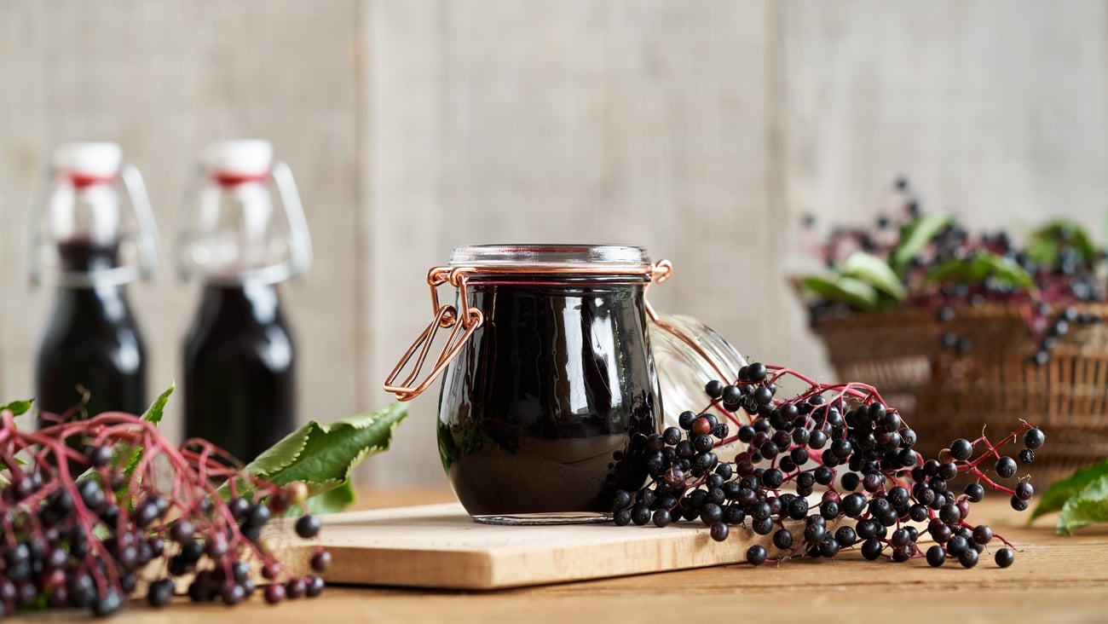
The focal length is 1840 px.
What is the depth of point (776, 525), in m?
0.571
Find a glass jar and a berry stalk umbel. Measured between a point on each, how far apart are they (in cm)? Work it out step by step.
Glass jar: pixel (554, 378), depth ≈ 57.1 cm
Berry stalk umbel: pixel (832, 462), depth ≈ 55.3 cm
Offset in the image plane ≈ 8.7 cm
Depth offset = 57.1 - 55.3 = 1.8 cm
Distance = √(offset in the image plane² + depth offset²) = √(8.7² + 1.8²) = 8.9 cm
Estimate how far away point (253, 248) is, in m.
0.884
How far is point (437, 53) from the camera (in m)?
1.080
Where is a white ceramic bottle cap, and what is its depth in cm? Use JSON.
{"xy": [239, 158], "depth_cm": 86.3}
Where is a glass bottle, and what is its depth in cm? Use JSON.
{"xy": [240, 299], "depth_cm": 86.3}
